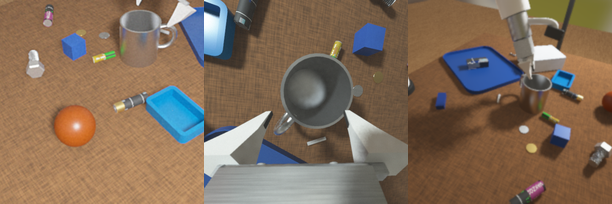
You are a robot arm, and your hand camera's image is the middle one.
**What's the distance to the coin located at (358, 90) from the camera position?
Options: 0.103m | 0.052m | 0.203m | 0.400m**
0.203m

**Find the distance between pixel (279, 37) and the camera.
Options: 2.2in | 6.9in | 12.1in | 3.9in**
6.9in

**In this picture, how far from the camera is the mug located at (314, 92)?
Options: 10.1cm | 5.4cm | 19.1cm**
19.1cm

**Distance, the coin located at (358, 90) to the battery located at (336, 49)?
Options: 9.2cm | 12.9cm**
9.2cm

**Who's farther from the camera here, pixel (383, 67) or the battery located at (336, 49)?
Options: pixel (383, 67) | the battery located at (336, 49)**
pixel (383, 67)

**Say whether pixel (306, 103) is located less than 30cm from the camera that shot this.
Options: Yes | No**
Yes

